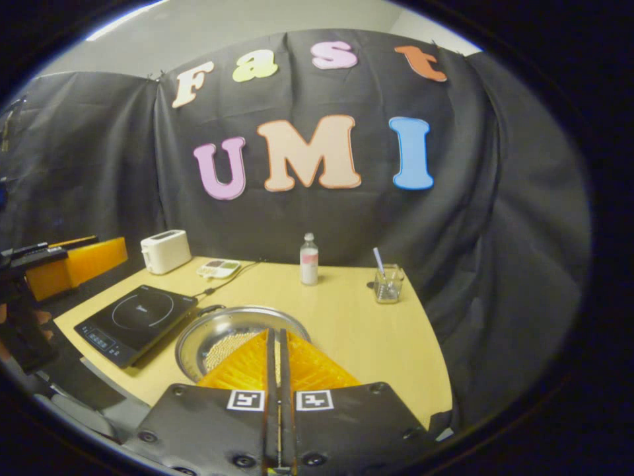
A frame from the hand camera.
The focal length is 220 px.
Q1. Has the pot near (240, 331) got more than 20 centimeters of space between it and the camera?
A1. Yes

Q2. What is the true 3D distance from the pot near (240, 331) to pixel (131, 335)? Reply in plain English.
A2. The direct distance between the pot near (240, 331) and pixel (131, 335) works out to 28.1 centimeters.

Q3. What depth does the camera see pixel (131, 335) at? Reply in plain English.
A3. Seen from the camera, pixel (131, 335) lies at a depth of 29.7 centimeters.

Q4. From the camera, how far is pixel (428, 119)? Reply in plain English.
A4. The camera depth at pixel (428, 119) is 61.5 centimeters.

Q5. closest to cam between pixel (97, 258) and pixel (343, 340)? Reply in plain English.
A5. Comparing pixel (97, 258) and pixel (343, 340), the smaller distance from the camera belongs to pixel (97, 258).

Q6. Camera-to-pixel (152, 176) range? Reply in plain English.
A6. Relative to the camera, pixel (152, 176) sits at a depth of 81.8 centimeters.

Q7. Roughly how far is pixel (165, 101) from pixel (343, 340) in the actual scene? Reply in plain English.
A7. Pixel (165, 101) and pixel (343, 340) sit about 142.8 centimeters from each other.

